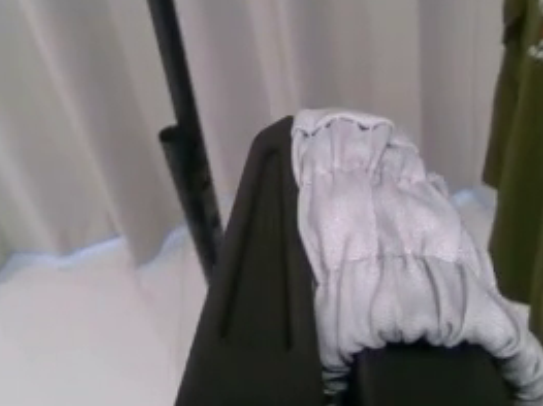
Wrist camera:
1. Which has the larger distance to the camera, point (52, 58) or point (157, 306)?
Point (157, 306).
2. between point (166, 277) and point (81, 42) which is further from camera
Point (166, 277).
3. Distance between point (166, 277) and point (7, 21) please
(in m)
Roughly 0.63 m.
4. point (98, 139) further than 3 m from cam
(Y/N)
N.
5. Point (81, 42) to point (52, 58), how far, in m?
Roughly 0.06 m.
